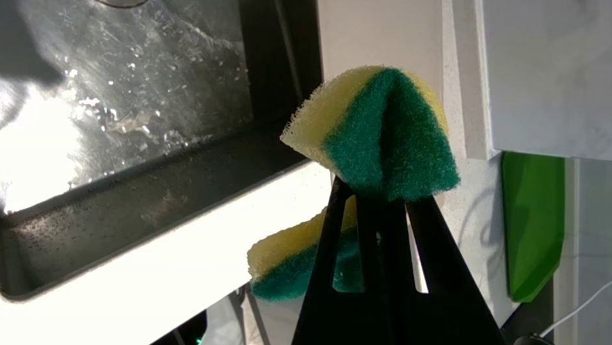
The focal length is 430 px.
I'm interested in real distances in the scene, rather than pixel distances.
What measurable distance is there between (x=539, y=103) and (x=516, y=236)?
394mm

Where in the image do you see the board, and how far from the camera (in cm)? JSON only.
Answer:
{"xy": [378, 17], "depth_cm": 54.4}

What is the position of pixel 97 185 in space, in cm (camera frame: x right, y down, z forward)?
(-27.1, 1.7, 57.7)

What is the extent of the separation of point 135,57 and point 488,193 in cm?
64.9

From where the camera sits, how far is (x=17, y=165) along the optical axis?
526 mm

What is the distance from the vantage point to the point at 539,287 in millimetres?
989

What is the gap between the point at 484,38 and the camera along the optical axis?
0.646m

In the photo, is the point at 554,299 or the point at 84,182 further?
the point at 554,299

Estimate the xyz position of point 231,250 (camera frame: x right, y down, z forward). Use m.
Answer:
(-0.081, 0.086, 0.478)

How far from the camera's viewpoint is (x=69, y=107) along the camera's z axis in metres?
0.554

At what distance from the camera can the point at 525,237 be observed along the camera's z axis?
939 mm

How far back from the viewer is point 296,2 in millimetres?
692

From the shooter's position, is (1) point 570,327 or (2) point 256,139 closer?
(2) point 256,139

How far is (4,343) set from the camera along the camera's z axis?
35.3 cm

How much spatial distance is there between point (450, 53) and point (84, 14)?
20.23 inches

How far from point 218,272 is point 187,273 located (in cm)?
3.4

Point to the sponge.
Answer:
[387,127]

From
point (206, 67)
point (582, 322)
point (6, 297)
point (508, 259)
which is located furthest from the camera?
point (582, 322)

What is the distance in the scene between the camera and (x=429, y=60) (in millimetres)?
627
